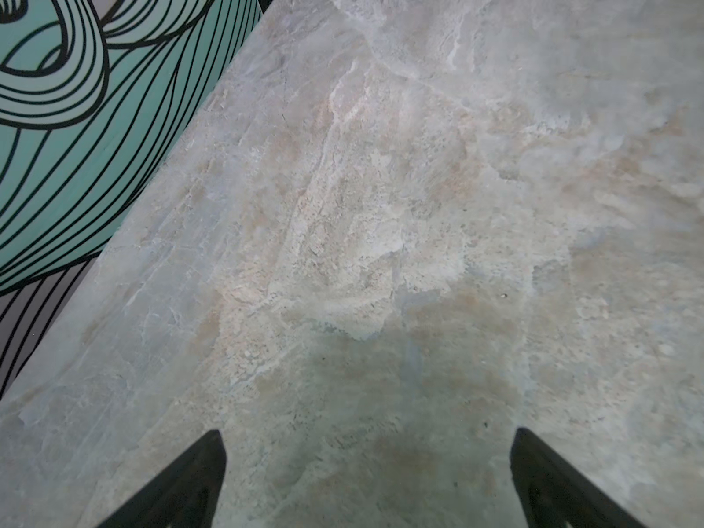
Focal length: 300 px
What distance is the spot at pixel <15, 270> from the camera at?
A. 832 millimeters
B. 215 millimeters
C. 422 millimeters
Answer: B. 215 millimeters
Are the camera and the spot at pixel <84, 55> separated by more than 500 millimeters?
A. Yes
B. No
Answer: B. No
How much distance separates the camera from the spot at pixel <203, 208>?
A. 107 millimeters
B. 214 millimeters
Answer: B. 214 millimeters
